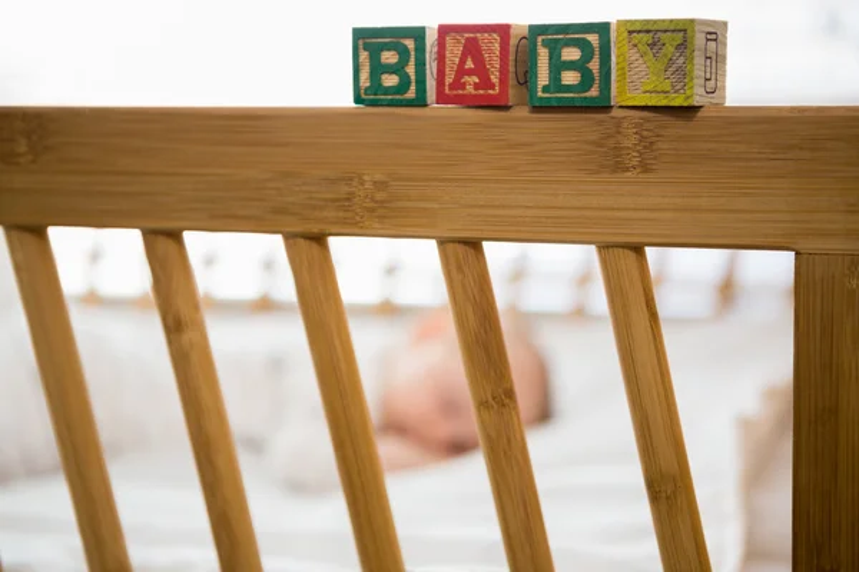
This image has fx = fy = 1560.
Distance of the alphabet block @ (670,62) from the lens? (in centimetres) Roughly 73.2cm.
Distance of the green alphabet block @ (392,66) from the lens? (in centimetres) Roughly 77.5cm.
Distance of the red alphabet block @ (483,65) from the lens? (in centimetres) Roughly 76.0cm.
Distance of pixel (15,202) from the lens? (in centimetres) Roughly 85.3cm.
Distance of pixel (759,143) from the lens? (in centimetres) Roughly 72.7cm.
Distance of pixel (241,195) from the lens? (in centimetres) Roughly 81.0cm.
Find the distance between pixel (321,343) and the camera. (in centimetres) Approximately 81.1cm.
